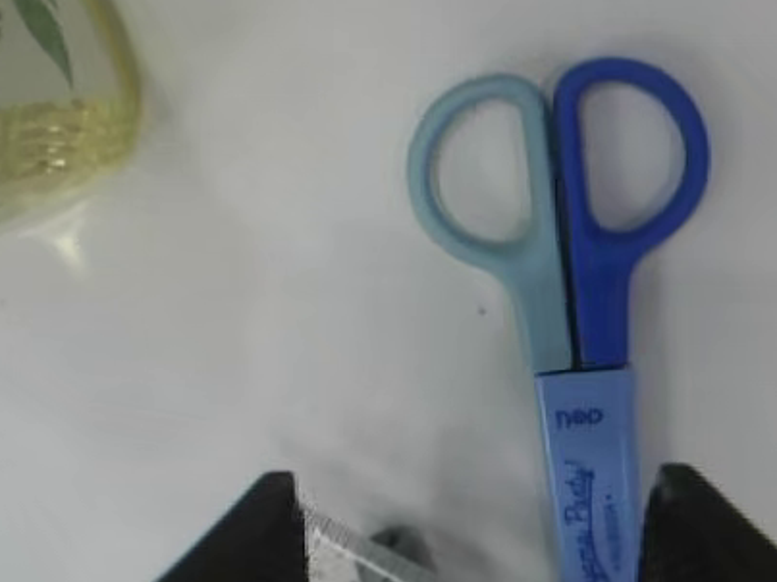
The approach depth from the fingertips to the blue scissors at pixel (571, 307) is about 5.8cm.
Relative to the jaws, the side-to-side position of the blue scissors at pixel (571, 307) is 2.0cm right.
